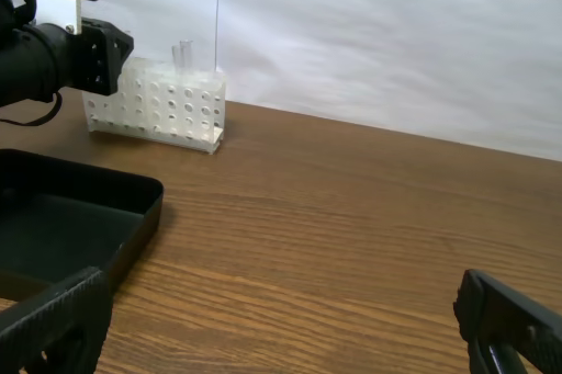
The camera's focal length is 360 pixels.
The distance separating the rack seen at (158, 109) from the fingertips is 16.6 inches.
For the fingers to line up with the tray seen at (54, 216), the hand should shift 9.0 inches left.
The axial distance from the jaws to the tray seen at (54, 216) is 8.4 inches.
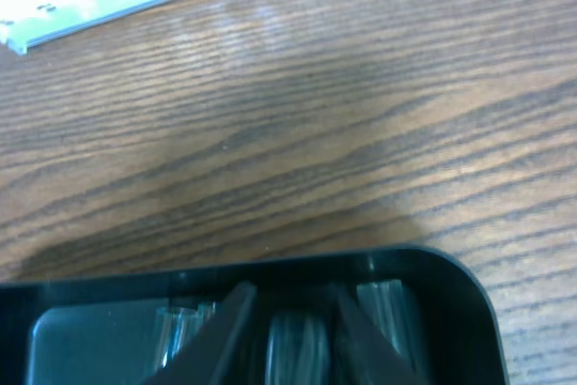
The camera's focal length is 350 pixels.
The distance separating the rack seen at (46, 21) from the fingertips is 7.7 inches.
